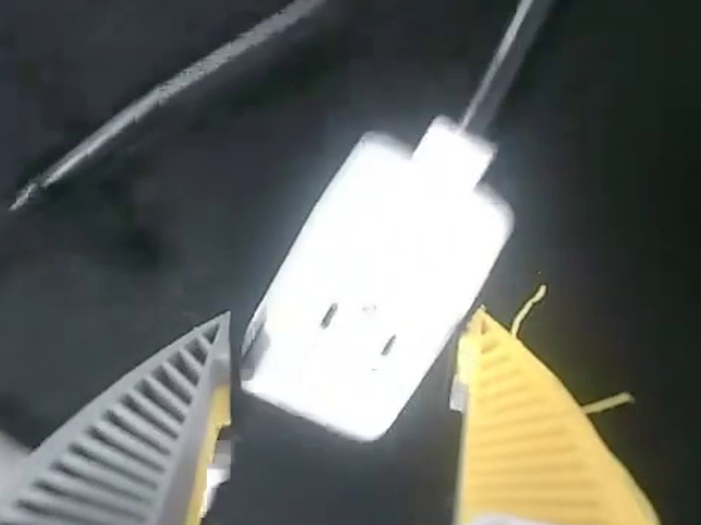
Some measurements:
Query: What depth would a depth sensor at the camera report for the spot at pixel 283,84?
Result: ~12.5 cm
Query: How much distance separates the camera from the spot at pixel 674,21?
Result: ~12.5 cm
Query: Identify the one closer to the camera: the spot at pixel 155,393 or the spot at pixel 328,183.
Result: The spot at pixel 155,393
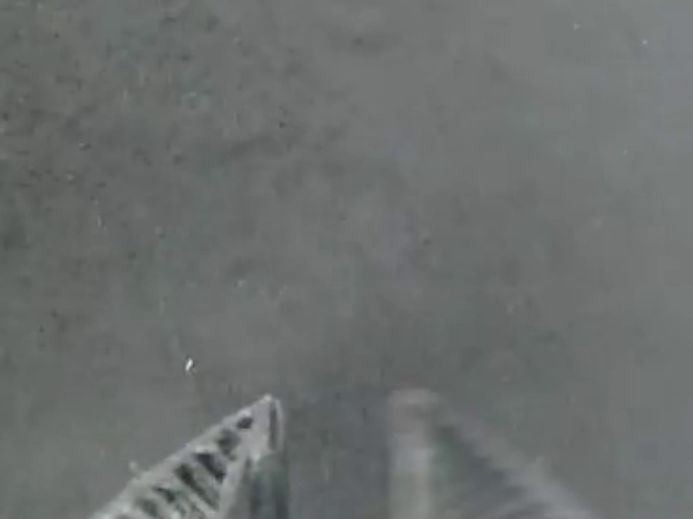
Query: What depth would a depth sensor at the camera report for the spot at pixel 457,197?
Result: ~22.2 cm
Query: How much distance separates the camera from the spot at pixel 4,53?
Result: ~20.1 cm
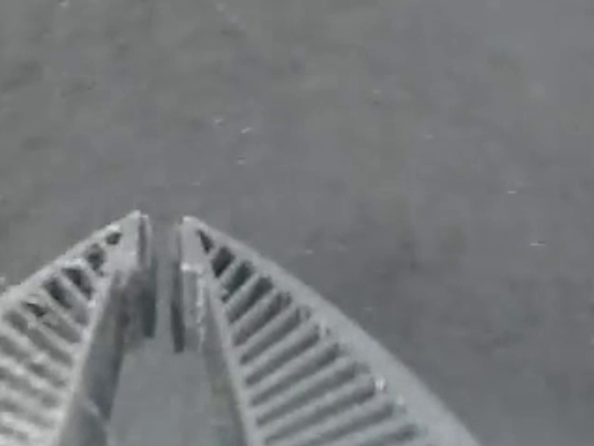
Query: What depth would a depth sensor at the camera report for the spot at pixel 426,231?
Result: ~19.5 cm
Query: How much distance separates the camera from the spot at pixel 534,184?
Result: ~20.4 cm
